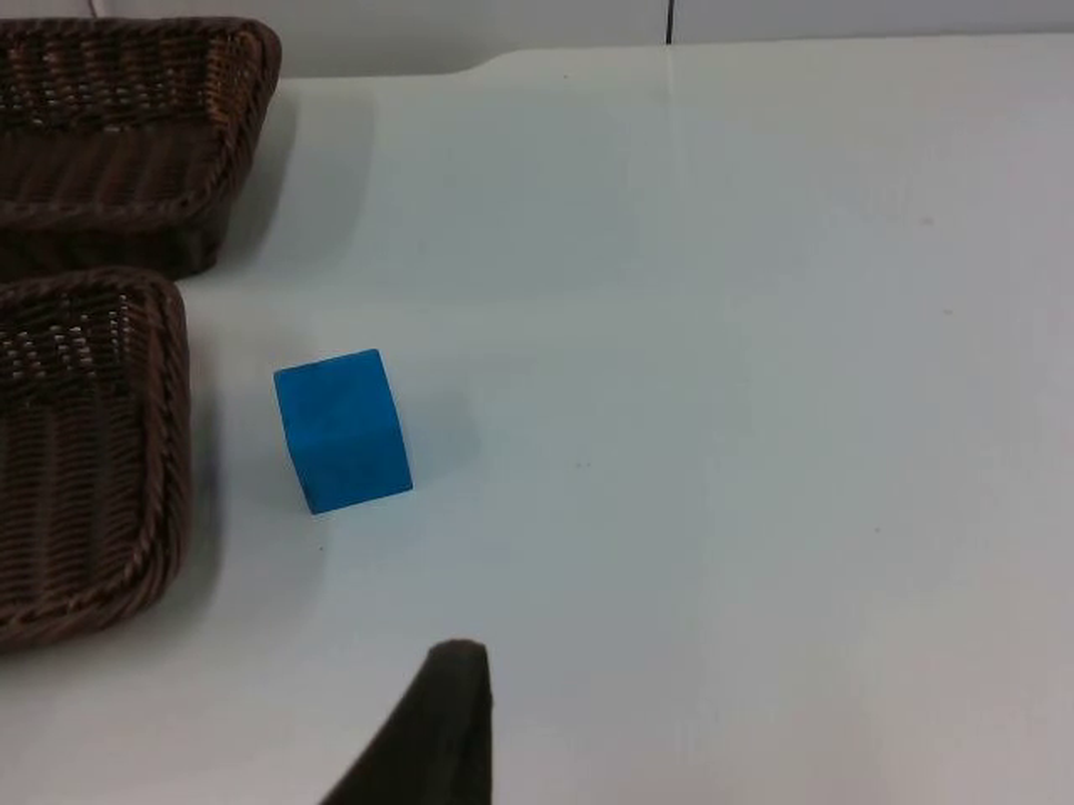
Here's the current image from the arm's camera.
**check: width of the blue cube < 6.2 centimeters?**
yes

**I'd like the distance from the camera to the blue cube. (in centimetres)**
44 centimeters

